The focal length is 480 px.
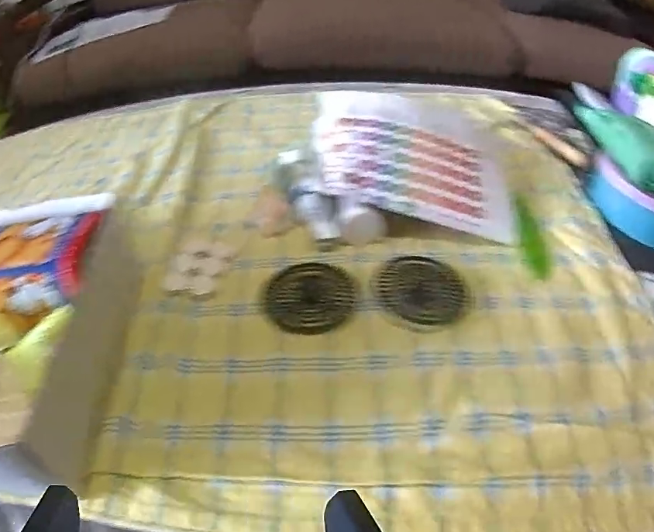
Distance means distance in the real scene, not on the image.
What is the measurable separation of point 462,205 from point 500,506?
220 mm

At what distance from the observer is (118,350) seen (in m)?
0.272

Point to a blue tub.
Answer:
(640,212)

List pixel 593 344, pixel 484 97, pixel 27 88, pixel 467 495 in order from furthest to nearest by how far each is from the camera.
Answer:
pixel 27 88 → pixel 484 97 → pixel 593 344 → pixel 467 495

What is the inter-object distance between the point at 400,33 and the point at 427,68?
9.7 cm

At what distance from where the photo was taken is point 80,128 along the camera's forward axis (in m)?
0.569

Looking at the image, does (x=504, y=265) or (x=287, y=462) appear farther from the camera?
(x=504, y=265)

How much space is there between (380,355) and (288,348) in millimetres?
56

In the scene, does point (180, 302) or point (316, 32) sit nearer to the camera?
point (180, 302)

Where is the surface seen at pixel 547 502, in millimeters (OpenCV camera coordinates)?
(124, 112, 211)

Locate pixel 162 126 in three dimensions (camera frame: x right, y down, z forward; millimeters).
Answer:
(-185, -174, 534)

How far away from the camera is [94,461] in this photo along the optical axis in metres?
0.220

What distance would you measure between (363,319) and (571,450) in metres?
0.153

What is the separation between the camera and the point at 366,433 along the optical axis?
0.243m

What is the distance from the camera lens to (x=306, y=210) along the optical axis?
37.1 centimetres

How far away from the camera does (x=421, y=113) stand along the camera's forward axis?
0.389 meters

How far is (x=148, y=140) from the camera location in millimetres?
507

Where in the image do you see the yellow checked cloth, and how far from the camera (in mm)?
(407, 413), 253 mm

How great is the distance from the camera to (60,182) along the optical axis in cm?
45.8

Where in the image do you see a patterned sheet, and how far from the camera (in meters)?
(415, 165), 0.364 meters
